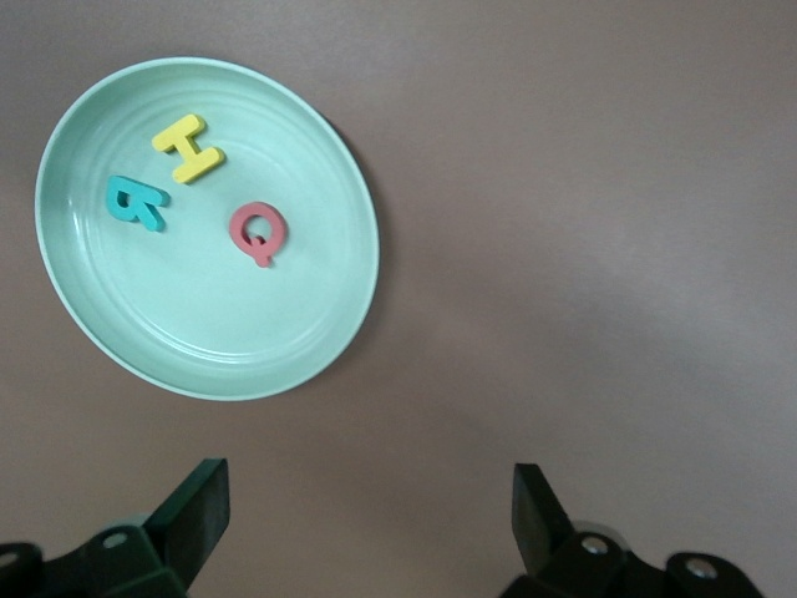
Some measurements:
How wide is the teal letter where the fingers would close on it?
It measures about 2.9 cm.
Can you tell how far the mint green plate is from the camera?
Somewhere near 31.6 cm.
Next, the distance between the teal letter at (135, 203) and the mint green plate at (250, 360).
Roughly 11.8 cm.
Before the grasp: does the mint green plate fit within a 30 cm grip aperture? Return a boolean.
true
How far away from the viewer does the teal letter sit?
Approximately 28.7 cm.
